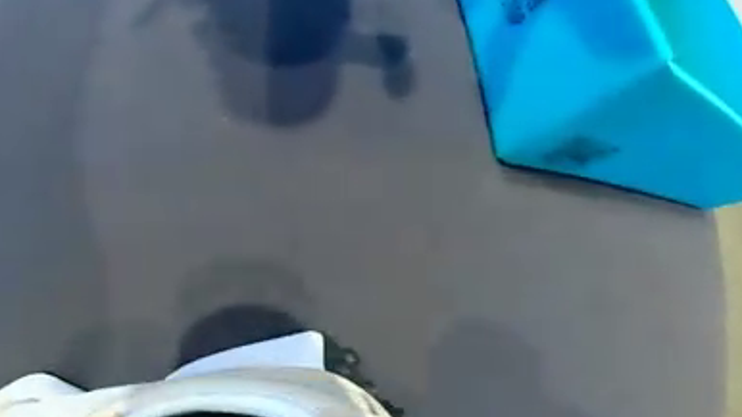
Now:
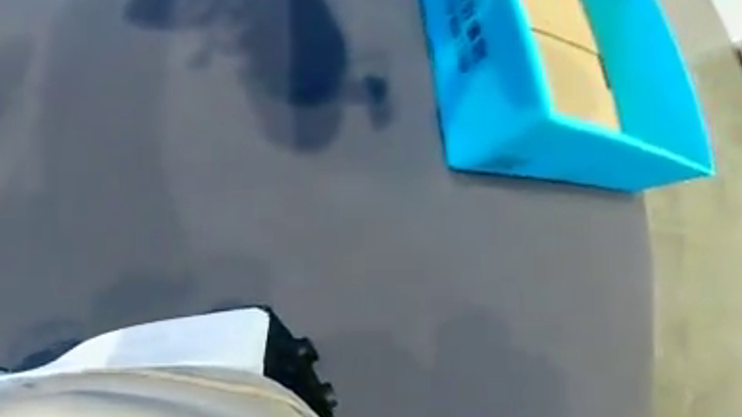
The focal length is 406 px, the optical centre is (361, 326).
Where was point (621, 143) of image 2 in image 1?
[735, 125]
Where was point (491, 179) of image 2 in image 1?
[550, 179]
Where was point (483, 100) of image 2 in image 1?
[548, 58]
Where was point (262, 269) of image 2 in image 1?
[211, 307]
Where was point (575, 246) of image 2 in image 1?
[652, 275]
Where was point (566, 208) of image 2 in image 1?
[639, 224]
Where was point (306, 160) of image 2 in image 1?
[286, 140]
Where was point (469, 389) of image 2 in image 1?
out of view
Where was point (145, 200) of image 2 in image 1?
[54, 202]
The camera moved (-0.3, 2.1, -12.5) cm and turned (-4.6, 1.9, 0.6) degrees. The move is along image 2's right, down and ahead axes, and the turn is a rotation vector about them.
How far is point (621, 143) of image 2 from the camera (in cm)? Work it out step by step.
Same point in image 1: (735, 125)
Lens distortion: too large to triangulate
Estimated depth ≈ 25.6 cm
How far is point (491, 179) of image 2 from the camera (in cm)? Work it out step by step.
Same point in image 1: (550, 179)
Lens distortion: too large to triangulate
Estimated depth ≈ 37.6 cm
